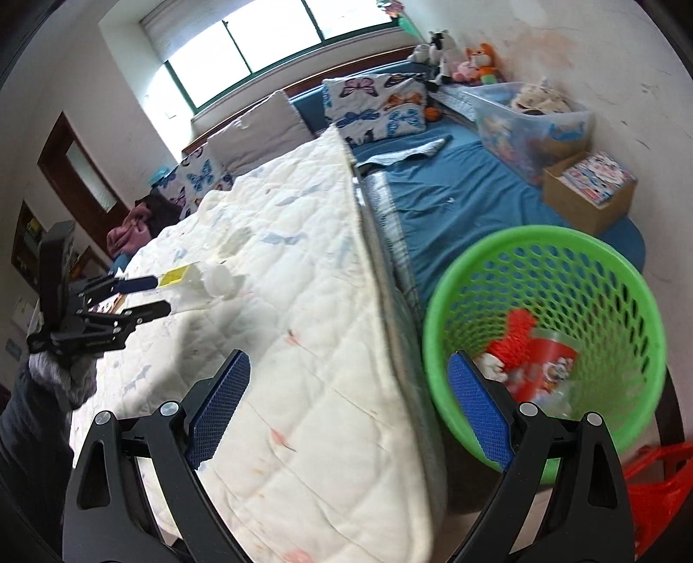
Estimate depth: the surface at [346, 82]. Use centimetres. Answer: 120.9 cm
How far from the camera would you say the surface at [536, 202] is in centimetres? Answer: 61.1 cm
Distance of the surface at [289, 187] from the lens in centimetres? Answer: 46.0 cm
Let me check the distance from the surface at [212, 124] to the surface at [450, 70]. Use centimetres. Answer: 200.8 cm
Is the camera closer to the surface at [370, 126] than to the surface at [212, 124]? Answer: yep
